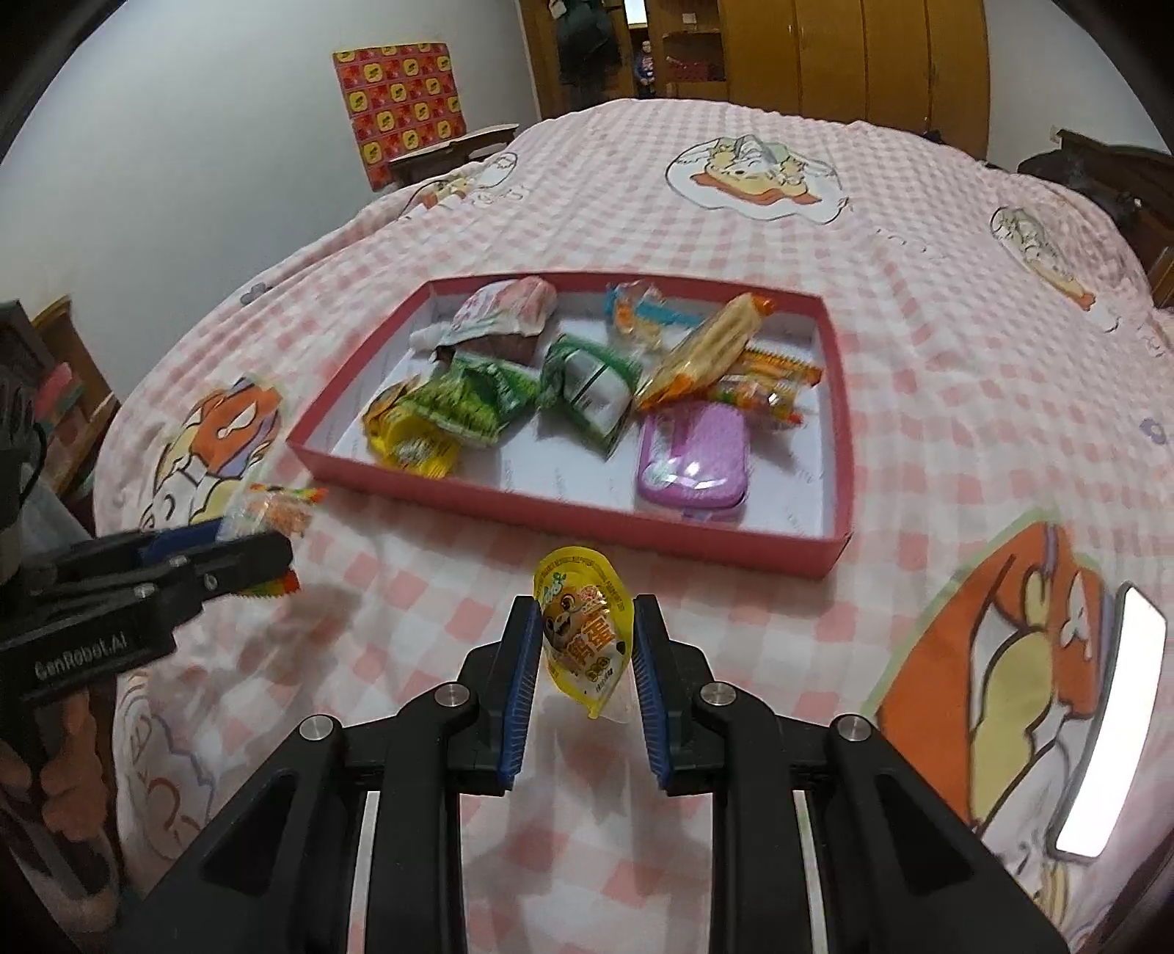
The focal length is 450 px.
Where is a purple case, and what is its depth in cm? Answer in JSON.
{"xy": [695, 452], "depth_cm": 18.5}
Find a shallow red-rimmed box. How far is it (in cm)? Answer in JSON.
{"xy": [800, 323], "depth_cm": 24.3}
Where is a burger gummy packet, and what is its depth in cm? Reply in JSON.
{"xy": [585, 604], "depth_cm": 11.4}
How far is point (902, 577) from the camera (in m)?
0.15
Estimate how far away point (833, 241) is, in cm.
37.2
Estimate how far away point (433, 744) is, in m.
0.06
